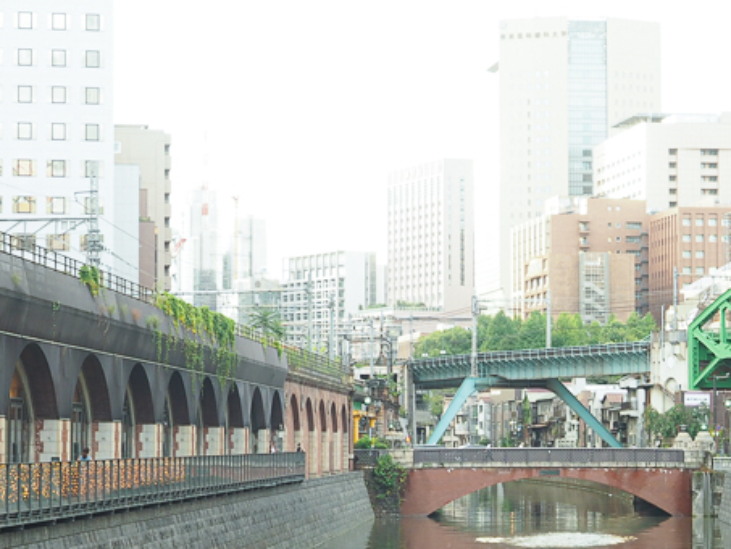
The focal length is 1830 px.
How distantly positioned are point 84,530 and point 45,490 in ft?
11.2

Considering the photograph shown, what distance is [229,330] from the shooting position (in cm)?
7559

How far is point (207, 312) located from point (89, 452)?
1532 centimetres

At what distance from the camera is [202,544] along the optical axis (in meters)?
56.1

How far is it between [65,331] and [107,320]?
13.0 feet

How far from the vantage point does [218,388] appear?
7573cm

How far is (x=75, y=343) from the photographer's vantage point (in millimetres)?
52331

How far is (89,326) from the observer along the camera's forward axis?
52.9 m

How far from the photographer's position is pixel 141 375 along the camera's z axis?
62.6 m

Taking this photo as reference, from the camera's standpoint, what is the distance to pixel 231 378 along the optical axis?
76.9 metres

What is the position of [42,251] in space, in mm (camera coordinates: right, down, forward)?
(-9138, -663, 51373)

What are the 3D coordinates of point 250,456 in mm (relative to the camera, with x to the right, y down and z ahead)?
(-4243, 6712, 67427)

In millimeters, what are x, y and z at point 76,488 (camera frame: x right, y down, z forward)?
(-6713, 4971, 42161)

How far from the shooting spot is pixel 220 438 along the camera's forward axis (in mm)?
77578

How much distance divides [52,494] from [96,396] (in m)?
17.1

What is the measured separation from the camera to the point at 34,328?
1888 inches
